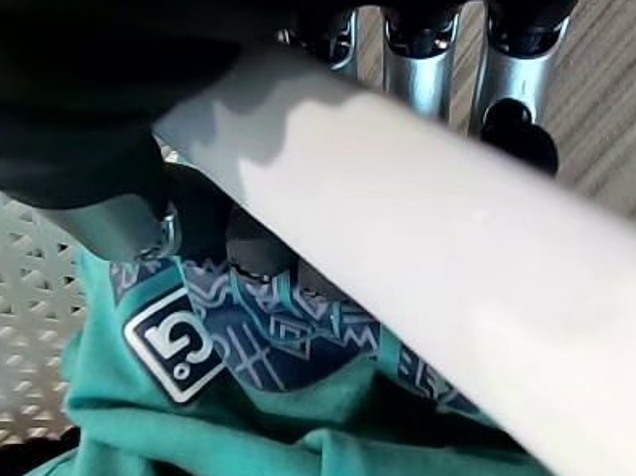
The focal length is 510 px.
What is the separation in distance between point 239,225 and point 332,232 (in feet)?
0.109

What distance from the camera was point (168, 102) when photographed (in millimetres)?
80

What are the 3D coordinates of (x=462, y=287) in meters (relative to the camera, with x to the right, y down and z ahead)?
(0.019, 0.006, 0.063)

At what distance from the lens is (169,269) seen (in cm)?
11.8

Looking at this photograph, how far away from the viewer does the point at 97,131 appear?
7.8 centimetres

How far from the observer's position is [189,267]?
0.112 m

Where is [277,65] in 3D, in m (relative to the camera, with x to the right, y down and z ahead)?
(-0.006, -0.027, 0.083)

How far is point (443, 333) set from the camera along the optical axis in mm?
65

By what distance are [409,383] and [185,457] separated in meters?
0.051

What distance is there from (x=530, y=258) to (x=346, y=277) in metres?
0.027

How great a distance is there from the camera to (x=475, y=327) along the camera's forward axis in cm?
6.2

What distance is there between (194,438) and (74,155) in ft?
0.207

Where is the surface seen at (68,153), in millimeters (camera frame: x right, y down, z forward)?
(-36, -12, 80)

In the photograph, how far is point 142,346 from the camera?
116 millimetres

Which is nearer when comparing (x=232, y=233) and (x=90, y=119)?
(x=90, y=119)

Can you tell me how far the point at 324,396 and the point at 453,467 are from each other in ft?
0.099

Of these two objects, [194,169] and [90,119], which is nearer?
[90,119]

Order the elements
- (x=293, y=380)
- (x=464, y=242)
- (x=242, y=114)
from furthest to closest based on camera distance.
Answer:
(x=293, y=380)
(x=242, y=114)
(x=464, y=242)

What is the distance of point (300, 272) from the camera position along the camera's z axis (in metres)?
0.103

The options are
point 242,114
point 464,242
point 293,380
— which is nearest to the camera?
point 464,242

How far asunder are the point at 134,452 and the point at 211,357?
2.8 cm

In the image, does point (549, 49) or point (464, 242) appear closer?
point (464, 242)

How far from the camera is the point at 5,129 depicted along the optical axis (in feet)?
0.241
